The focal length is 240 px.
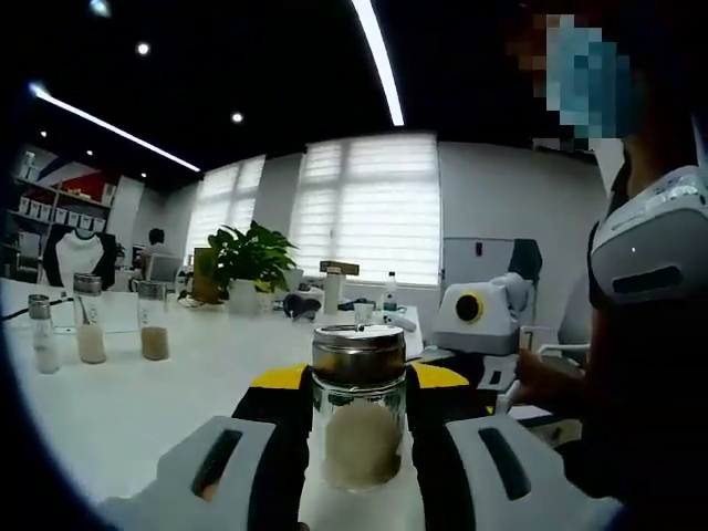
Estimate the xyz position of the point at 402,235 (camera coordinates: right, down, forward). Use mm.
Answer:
(411, -291, 2325)

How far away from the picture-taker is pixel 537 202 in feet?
6.072

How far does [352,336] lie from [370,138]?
2918mm

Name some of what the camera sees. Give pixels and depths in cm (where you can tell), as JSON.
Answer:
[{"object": "clear glass seasoning bottle", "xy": [358, 426]}, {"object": "white table", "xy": [133, 404]}, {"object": "shiny brushed-metal lid", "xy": [357, 352], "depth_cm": 8.9}]

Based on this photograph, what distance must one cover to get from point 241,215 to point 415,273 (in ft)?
8.056

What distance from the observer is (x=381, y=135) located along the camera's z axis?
8.276 ft

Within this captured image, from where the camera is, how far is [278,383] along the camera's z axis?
8.4cm

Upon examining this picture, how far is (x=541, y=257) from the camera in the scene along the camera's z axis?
1642 mm

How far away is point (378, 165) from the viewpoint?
97.89 inches

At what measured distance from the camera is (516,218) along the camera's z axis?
6.275ft

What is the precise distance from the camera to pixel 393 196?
2.396m

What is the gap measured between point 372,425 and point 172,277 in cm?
273.8

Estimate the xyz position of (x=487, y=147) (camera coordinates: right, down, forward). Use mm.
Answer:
(1398, -1291, 2079)

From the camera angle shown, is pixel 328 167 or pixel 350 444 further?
pixel 328 167

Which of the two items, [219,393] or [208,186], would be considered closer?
[219,393]

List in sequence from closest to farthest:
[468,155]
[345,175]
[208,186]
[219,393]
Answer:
[219,393] < [468,155] < [345,175] < [208,186]

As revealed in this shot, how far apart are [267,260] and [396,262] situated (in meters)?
1.639

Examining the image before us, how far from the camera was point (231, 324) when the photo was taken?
58.8 cm
